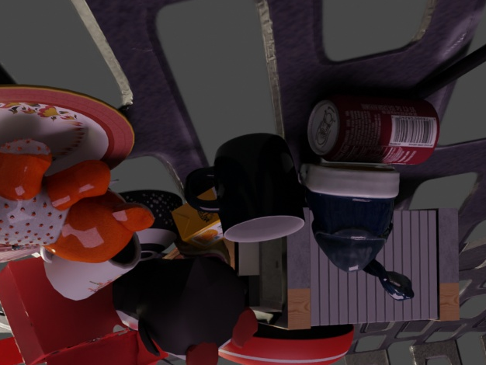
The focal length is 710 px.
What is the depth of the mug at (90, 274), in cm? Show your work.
Edges: (45, 272), (140, 258)
Actual size parallel to the image plane ~ 11.1 cm
Apparent size = sqrt((140 - 45)**2 + (272 - 258)**2) = 96 px
Distance = focal length * actual size / apparent size = 710 * 11.1 / 96 = 82.1 cm
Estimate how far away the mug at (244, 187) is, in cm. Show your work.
Edges: (183, 190), (303, 190)
Actual size parallel to the image plane ~ 12.5 cm
Apparent size = 303 - 183 = 120 px
Distance = focal length * actual size / apparent size = 710 * 12.5 / 120 = 74.0 cm
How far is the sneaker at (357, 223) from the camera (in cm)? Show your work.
Edges: (392, 168), (392, 298)
Actual size parallel to the image plane ~ 13.5 cm
Apparent size = 298 - 168 = 130 px
Distance = focal length * actual size / apparent size = 710 * 13.5 / 130 = 73.7 cm
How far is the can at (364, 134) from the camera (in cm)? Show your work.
Edges: (307, 127), (439, 133)
Actual size parallel to the image plane ~ 12.6 cm
Apparent size = sqrt((439 - 307)**2 + (133 - 127)**2) = 132 px
Distance = focal length * actual size / apparent size = 710 * 12.6 / 132 = 67.8 cm
